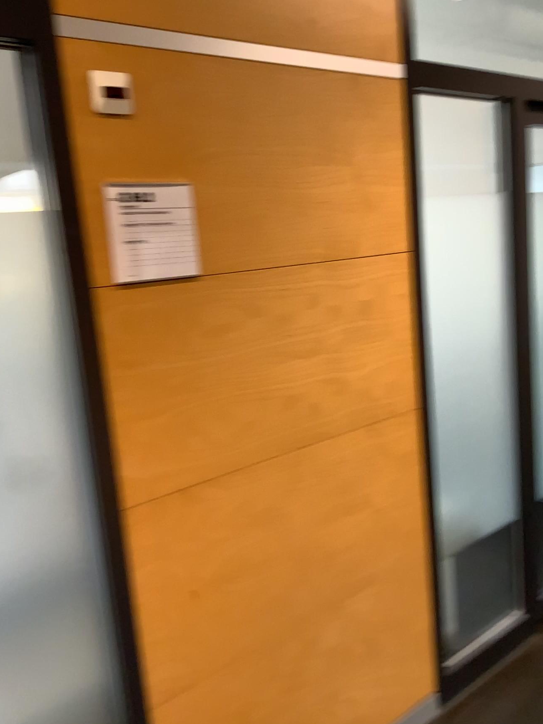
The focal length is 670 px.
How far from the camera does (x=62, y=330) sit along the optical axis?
139 centimetres

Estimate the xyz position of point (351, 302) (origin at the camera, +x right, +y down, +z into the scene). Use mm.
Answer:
(235, -177, 1964)

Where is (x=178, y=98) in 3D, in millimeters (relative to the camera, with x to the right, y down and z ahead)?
(-215, -609, 1528)

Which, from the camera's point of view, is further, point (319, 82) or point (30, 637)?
point (319, 82)

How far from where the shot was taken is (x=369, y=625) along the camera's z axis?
2.14 metres

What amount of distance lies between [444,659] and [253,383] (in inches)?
58.8

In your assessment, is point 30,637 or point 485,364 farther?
point 485,364

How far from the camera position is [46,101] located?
52.4 inches

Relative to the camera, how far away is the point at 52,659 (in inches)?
57.3

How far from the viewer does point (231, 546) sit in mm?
1741

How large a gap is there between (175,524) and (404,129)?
1.36 meters

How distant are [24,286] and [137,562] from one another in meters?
0.68

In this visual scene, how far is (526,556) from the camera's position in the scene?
271 centimetres

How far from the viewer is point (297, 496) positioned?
1.88m

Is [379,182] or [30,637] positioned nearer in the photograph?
[30,637]

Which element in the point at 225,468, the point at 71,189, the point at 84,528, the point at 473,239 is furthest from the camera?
the point at 473,239

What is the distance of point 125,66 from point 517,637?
2.47m

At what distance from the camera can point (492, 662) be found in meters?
2.53

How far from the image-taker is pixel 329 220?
1877mm

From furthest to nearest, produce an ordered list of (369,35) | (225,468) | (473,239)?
(473,239) → (369,35) → (225,468)

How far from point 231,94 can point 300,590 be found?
1.36 m

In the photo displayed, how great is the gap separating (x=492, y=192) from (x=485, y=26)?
98.9 inches

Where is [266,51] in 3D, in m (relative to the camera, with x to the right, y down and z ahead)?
(-0.01, -0.79, 1.67)
